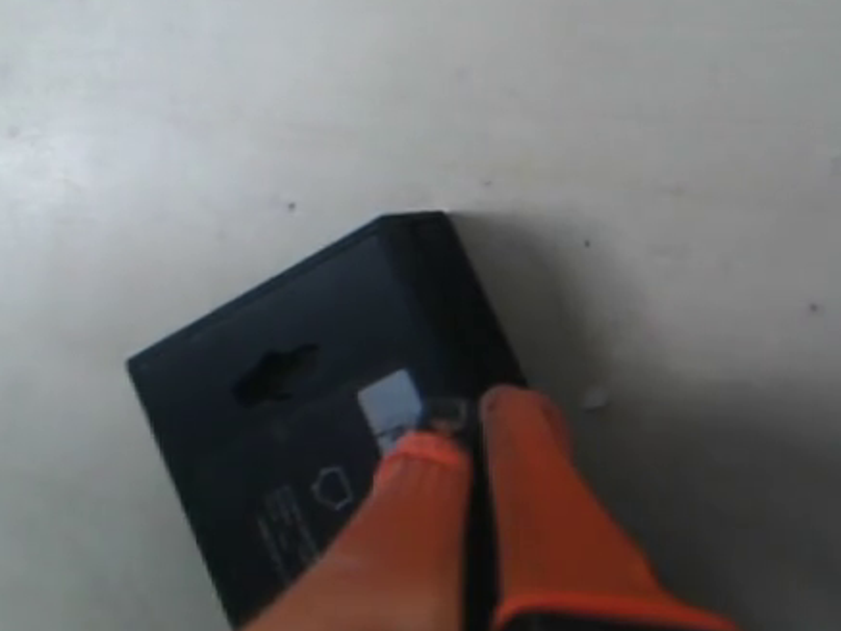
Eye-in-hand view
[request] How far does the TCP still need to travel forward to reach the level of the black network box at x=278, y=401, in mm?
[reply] 18 millimeters
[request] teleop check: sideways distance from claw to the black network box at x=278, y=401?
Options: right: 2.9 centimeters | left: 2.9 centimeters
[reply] left: 2.9 centimeters
